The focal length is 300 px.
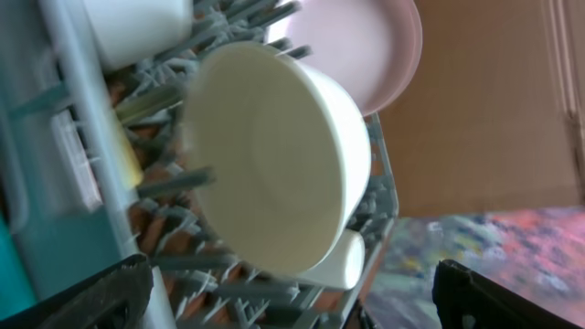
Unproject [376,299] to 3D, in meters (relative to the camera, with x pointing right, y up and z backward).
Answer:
(0.273, -0.441, -0.974)

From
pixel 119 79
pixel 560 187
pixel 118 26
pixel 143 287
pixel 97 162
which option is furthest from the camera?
pixel 560 187

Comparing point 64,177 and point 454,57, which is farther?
point 454,57

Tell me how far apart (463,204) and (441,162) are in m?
0.128

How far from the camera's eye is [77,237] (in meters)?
0.158

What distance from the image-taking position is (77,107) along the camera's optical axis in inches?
5.46

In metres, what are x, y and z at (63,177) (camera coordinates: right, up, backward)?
(-0.118, -0.006, -0.151)

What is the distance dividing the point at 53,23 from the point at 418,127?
2.604 feet

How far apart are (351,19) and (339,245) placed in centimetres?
27.7

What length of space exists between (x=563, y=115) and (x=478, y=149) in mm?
174

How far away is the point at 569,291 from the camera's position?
2.369 feet

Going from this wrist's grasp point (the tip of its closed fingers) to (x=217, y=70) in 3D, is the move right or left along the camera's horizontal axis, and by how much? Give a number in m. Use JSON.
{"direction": "left", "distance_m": 0.040}

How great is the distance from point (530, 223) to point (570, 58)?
0.384m

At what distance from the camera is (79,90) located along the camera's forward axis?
138mm

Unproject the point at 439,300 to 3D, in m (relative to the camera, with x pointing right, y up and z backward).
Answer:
(0.046, -0.042, -0.092)

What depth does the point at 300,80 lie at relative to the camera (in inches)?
5.55

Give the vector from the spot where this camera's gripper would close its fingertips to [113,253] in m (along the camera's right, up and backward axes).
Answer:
(-0.092, -0.012, -0.057)

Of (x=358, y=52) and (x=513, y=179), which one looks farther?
(x=513, y=179)

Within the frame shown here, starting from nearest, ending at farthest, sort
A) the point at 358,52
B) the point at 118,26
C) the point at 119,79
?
the point at 118,26 → the point at 119,79 → the point at 358,52

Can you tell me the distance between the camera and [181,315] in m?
0.225

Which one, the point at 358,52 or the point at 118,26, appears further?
the point at 358,52

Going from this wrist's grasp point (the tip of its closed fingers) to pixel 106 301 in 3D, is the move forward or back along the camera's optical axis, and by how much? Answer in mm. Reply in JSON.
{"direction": "back", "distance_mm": 22}

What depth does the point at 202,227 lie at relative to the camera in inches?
10.17

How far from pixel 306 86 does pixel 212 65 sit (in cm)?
5.4

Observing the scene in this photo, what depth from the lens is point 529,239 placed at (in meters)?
0.734

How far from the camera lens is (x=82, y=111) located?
137 mm

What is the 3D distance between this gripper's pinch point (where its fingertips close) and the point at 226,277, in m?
0.196
